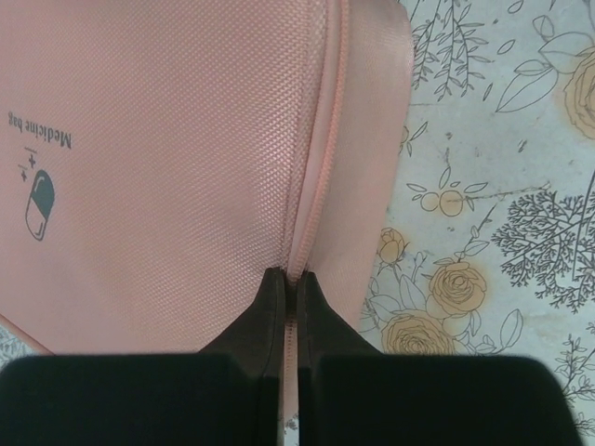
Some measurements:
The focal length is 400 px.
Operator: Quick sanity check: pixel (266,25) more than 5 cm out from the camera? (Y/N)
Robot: Y
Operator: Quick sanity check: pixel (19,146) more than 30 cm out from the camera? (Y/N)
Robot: N
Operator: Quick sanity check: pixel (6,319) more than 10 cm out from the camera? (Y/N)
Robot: Y
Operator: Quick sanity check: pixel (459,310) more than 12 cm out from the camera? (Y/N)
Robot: Y
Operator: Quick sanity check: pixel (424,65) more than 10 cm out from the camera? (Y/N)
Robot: Y
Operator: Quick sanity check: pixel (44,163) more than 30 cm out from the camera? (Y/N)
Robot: N
